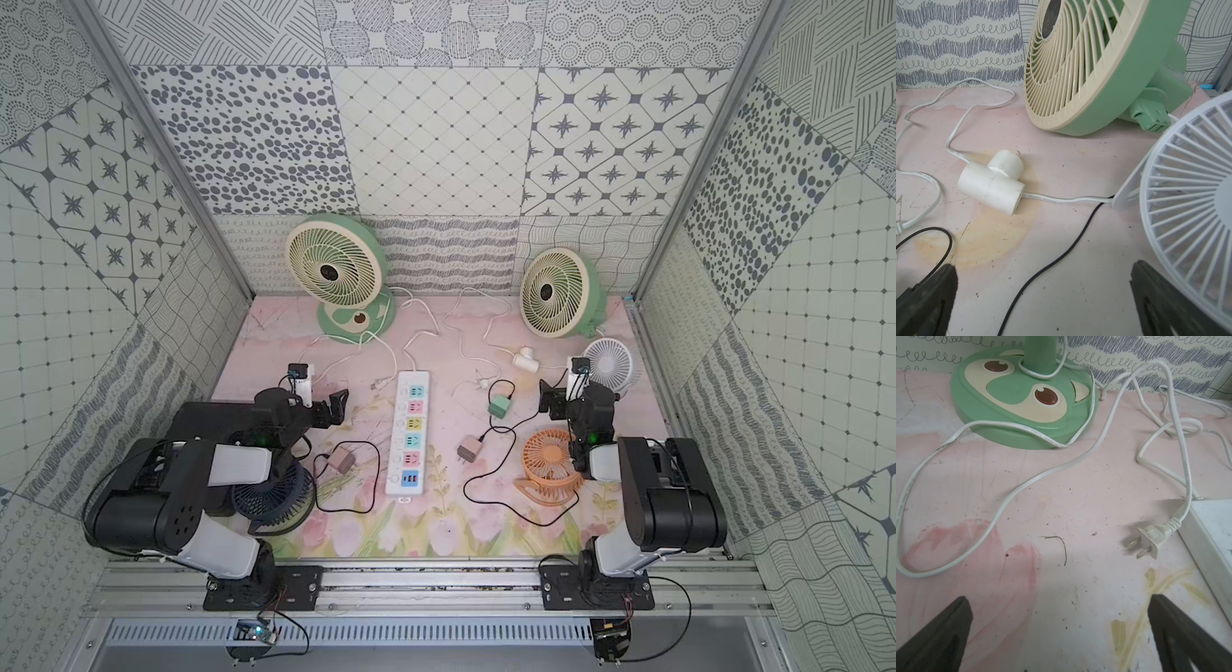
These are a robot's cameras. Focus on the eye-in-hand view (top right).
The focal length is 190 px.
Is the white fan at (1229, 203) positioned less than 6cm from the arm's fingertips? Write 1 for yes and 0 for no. 0
